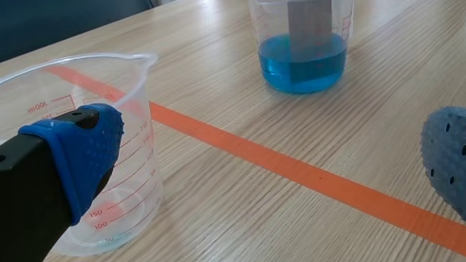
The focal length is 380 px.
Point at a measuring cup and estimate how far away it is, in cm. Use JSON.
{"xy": [302, 34], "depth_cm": 28.7}
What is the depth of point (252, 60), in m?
0.409
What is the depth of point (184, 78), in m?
0.389
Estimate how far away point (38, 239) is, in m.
0.079
